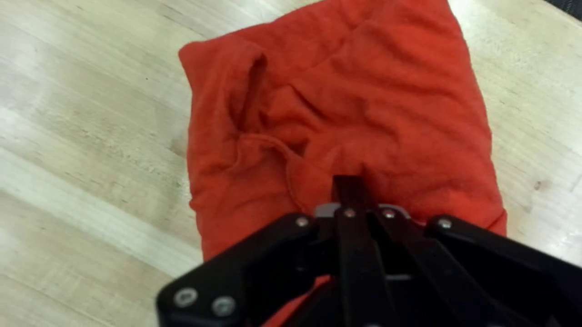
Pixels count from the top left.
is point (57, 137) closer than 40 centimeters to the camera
Yes.

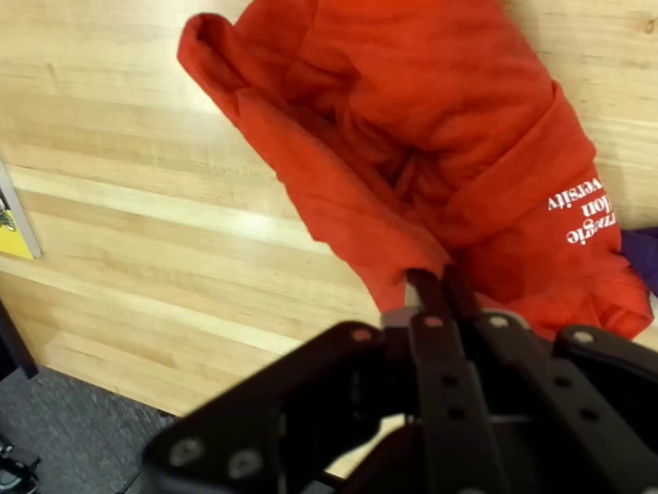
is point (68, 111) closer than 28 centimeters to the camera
No.

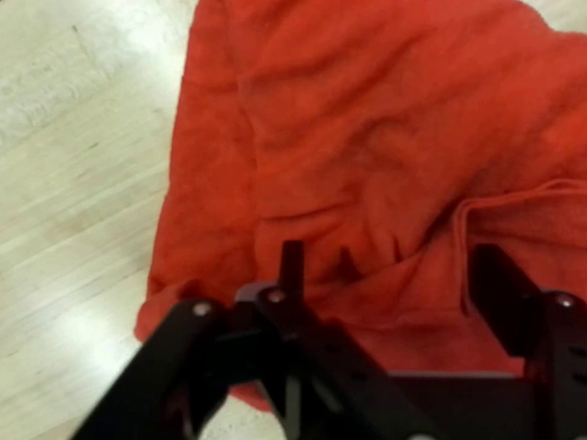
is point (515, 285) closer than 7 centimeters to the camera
No.

